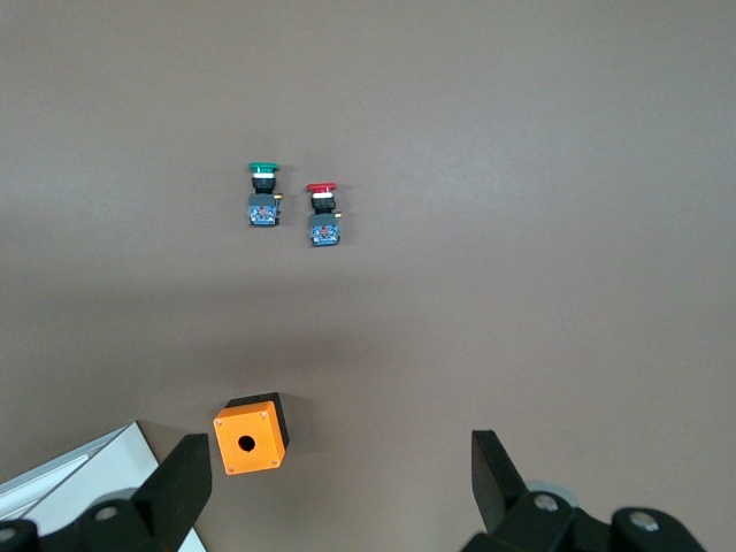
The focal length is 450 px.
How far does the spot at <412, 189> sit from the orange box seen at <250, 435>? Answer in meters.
About 0.379 metres apart.

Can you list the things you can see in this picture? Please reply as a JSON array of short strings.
["small blue and black object with a green top", "small blue and black object with a red top", "orange and black box with a round hole", "white object at the lower left", "two black gripper fingers", "plain grey surface"]

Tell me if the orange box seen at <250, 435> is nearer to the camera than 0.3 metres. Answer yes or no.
No

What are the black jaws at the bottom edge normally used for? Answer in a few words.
Gripping and holding objects

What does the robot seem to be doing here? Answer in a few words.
Possibly getting ready to pick something up

